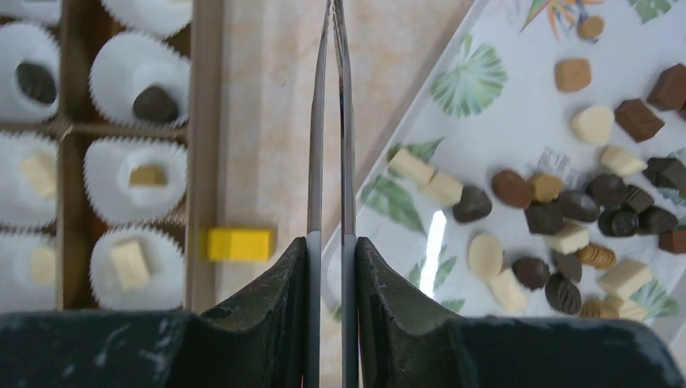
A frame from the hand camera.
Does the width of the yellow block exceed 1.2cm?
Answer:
Yep.
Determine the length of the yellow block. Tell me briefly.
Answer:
5.2cm, roughly.
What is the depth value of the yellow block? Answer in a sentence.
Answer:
The camera is 28.6cm from the yellow block.
